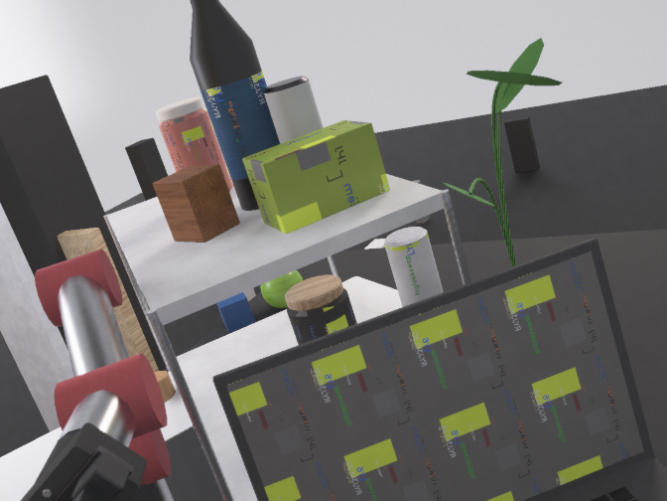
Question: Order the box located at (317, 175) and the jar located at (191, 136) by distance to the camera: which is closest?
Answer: box

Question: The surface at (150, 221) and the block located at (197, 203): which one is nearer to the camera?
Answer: block located at (197, 203)

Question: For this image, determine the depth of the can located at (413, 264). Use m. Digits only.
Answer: 1.118

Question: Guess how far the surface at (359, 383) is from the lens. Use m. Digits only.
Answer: 0.655

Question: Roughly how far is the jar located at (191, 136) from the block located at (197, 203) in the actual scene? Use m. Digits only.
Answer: 0.190

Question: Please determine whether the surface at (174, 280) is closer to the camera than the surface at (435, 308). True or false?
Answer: false

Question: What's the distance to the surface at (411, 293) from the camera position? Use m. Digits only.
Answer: 1.137

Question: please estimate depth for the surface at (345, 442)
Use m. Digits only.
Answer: 0.661

